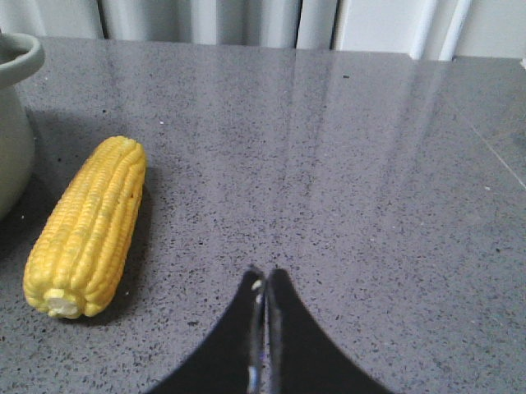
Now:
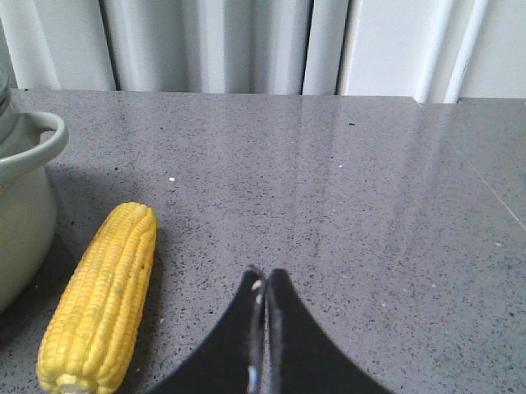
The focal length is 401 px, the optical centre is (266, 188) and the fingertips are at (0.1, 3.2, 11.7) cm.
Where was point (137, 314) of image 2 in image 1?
[126, 239]
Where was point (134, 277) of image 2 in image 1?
[123, 204]
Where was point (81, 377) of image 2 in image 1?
[69, 291]
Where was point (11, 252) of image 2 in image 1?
out of view
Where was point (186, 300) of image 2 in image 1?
[176, 232]
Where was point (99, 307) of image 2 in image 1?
[87, 227]
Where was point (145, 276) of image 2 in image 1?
[134, 204]
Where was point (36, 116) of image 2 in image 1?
[11, 38]
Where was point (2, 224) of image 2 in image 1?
out of view
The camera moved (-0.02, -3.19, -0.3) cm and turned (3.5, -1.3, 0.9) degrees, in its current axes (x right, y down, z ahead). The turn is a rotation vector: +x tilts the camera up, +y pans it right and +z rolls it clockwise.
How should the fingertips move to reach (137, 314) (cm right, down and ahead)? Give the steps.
In image 1: (126, 239)
Lens distortion: small
Corrected for the turn = (126, 239) rotated by (-3.5, 1.3, -0.9) degrees = (136, 266)
Disparity in y = 266 - 314 = -48 px
Pixels from centre = 266 - 188 = 78 px
Depth = (focal length · move down - pixels from centre · move ahead) / disparity = (401 · (-3.19) - 78 · (-0.3)) / (-48) = (-1279.19 - (-23.4)) / (-48) = -1255.79 / (-48) = 26.2 cm
Right of the camera = (x - centre x) · depth / focal length = (137 - 266) · 26.2 / 401 = -8.4 cm
Down from the camera = (y - centre y) · depth / focal length = (314 - 188) · 26.2 / 401 = 8.2 cm
Offset = (right, down, depth) - fingertips = (-8.4, 8.2, 26.2) - (0.1, 3.2, 11.7) = (-8.5, 5.0, 14.5) cm
Between the fingers? no
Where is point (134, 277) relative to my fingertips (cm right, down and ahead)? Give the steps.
In image 1: (123, 204)
Lens distortion: small
Corrected for the turn = (123, 204) rotated by (-3.5, 1.3, -0.9) degrees = (133, 231)
Disparity in y = 231 - 277 = -46 px
Pixels from centre = 231 - 188 = 43 px
Depth = (focal length · move down - pixels from centre · move ahead) / disparity = (401 · (-3.19) - 43 · (-0.3)) / (-46) = (-1279.19 - (-12.9)) / (-46) = -1266.29 / (-46) = 27.5 cm
Right of the camera = (x - centre x) · depth / focal length = (134 - 266) · 27.5 / 401 = -9.1 cm
Down from the camera = (y - centre y) · depth / focal length = (277 - 188) · 27.5 / 401 = 6.1 cm
Offset = (right, down, depth) - fingertips = (-9.1, 6.1, 27.5) - (0.1, 3.2, 11.7) = (-9.2, 2.9, 15.8) cm
Between the fingers? no
